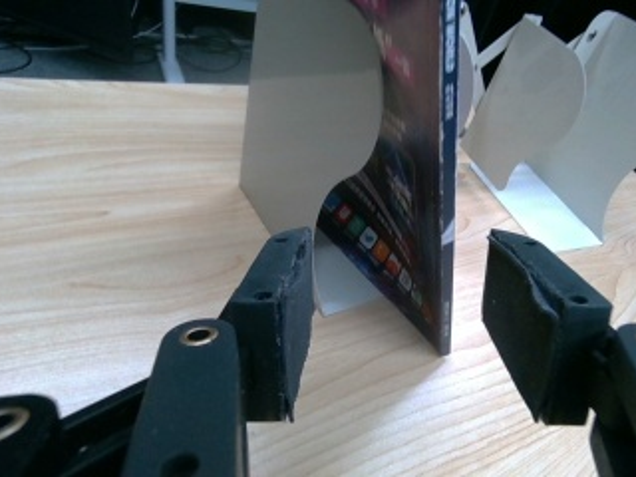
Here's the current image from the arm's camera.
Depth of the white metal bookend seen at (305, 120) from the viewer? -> 9.3 inches
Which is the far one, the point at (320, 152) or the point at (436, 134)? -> the point at (320, 152)
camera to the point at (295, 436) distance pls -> 8.7 inches
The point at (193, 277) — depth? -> 10.9 inches
